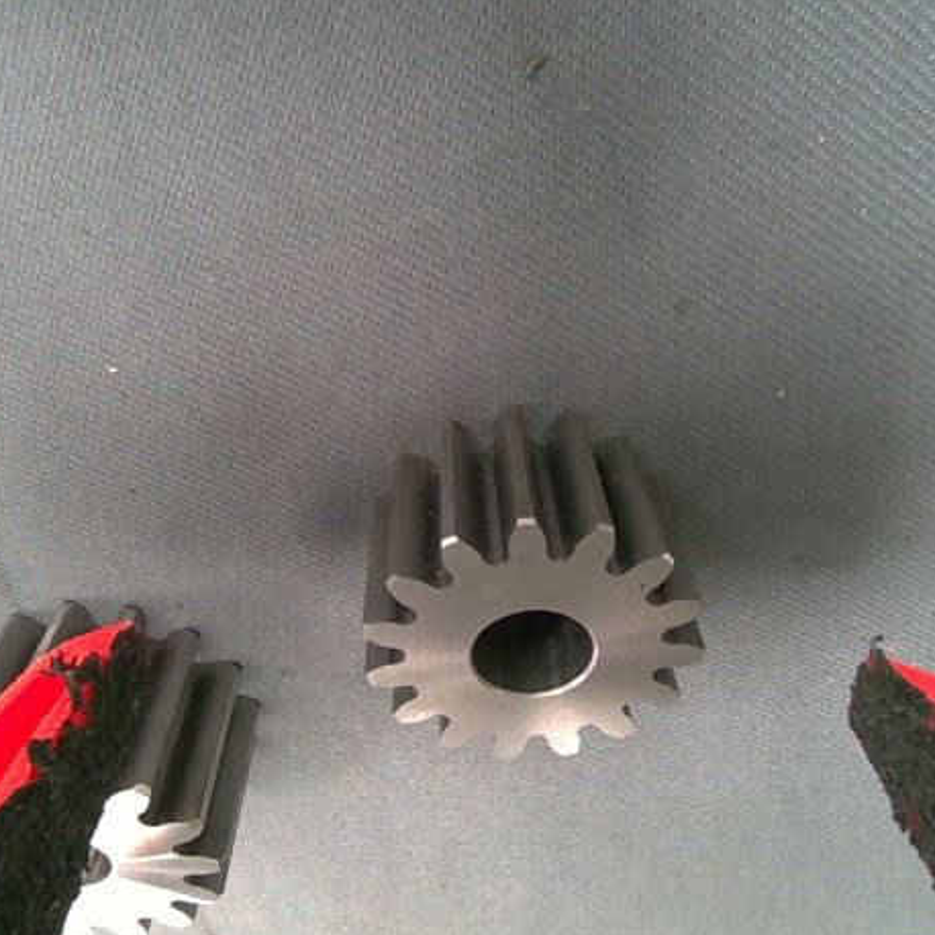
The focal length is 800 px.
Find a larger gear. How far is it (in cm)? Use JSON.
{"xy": [501, 603], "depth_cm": 9.4}
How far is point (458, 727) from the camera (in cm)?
10.8
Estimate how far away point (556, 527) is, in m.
0.094
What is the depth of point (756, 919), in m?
0.196
